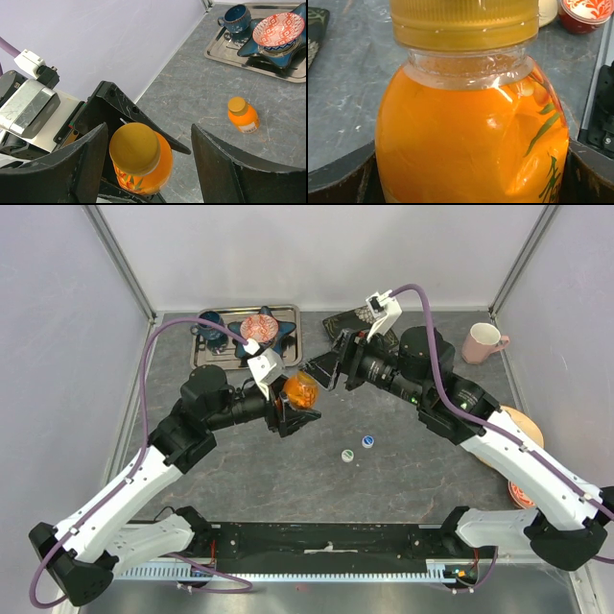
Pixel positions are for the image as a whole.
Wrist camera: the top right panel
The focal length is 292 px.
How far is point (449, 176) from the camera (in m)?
0.071
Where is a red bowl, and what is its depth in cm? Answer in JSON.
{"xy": [588, 4], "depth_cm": 67.4}
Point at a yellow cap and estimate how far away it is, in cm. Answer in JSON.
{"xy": [465, 4], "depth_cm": 6.2}
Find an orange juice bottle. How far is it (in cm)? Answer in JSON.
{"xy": [471, 156], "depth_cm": 7.0}
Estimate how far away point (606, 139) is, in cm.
52.0
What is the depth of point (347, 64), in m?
0.544
